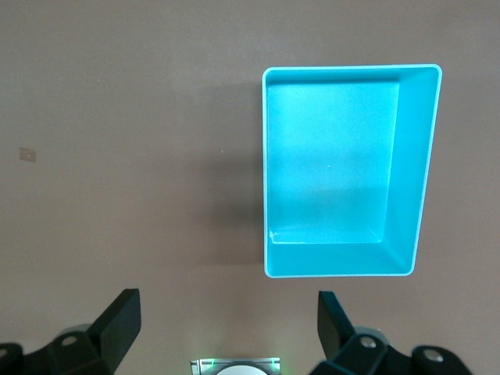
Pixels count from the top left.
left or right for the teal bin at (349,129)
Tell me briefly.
The teal bin at (349,129)? right.
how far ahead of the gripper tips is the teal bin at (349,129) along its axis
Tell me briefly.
Around 37.2cm to go.
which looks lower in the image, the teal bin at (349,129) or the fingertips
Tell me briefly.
In the image, the fingertips appear lower than the teal bin at (349,129).
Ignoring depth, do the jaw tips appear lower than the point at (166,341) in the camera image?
No.
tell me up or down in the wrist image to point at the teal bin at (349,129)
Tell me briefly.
Camera frame says up.
